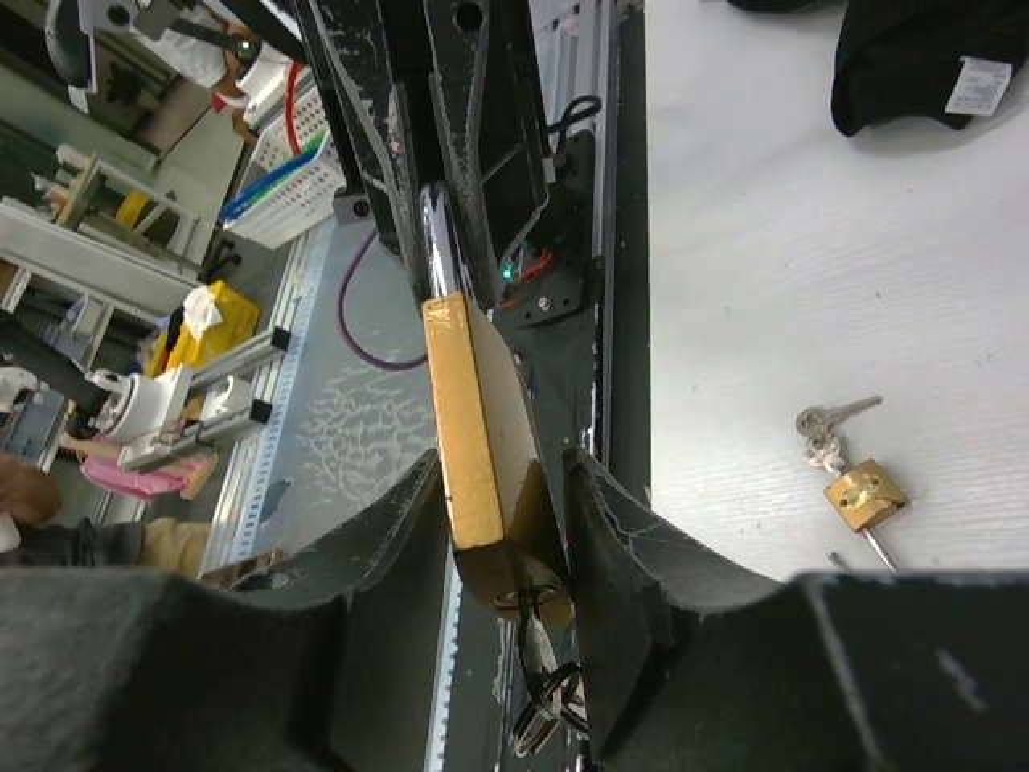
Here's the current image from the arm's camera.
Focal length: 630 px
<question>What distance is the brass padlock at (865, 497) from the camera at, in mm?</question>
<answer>311 millimeters</answer>
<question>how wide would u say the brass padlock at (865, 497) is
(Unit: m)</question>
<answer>0.030 meters</answer>
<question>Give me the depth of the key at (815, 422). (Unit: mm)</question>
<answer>350 millimeters</answer>
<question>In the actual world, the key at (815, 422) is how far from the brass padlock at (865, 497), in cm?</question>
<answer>5.3 centimeters</answer>
